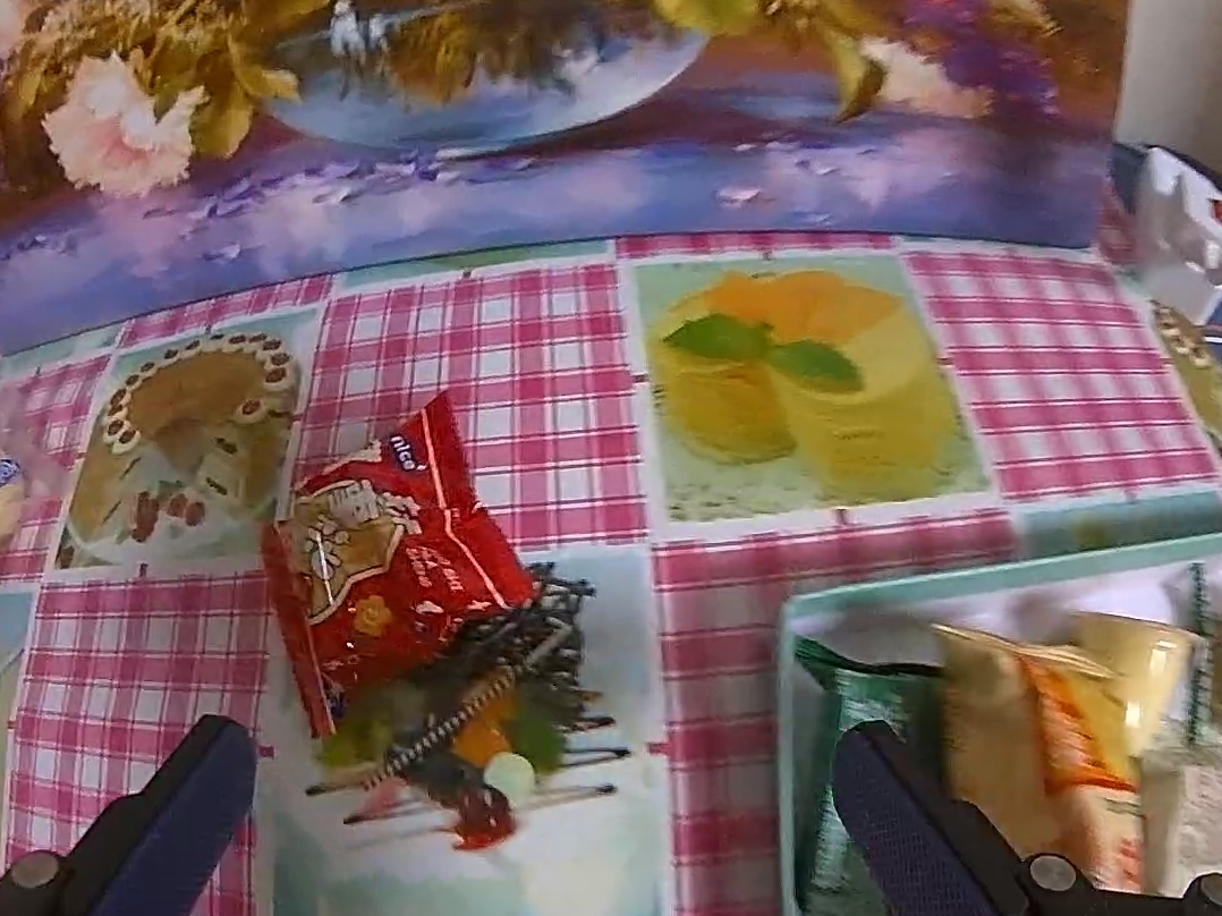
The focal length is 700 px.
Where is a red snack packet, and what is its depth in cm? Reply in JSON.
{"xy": [383, 559], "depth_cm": 17.7}
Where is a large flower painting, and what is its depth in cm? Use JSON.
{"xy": [206, 7], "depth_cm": 19.4}
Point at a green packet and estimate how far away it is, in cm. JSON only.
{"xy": [842, 901], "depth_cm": 13.3}
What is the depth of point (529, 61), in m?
0.218
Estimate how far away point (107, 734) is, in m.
0.208
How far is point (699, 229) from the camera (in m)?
0.267
